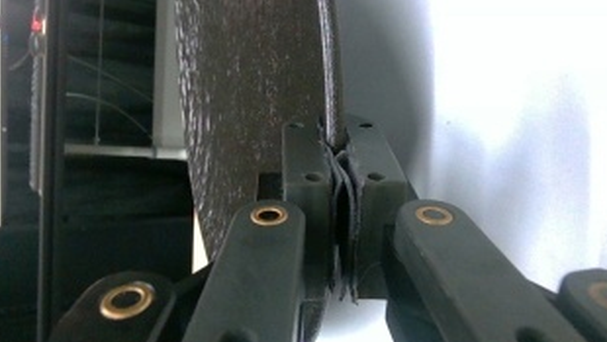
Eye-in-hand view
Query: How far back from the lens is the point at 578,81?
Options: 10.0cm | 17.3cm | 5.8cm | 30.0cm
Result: 10.0cm
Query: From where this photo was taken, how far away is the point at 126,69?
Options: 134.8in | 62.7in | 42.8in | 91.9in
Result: 62.7in
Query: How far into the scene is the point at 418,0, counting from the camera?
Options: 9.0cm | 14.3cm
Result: 14.3cm
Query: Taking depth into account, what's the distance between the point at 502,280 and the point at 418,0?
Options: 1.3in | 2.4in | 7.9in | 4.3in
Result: 4.3in
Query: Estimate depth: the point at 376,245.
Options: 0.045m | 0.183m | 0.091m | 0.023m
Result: 0.091m
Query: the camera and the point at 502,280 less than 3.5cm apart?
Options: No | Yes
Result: No
